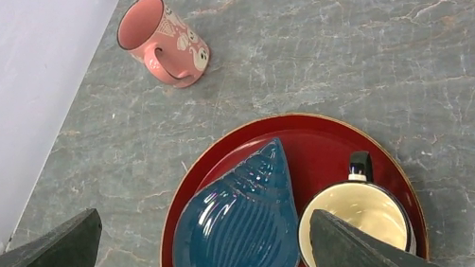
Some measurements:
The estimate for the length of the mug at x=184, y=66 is 13.8 centimetres.
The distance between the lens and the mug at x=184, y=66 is 53.4 centimetres.
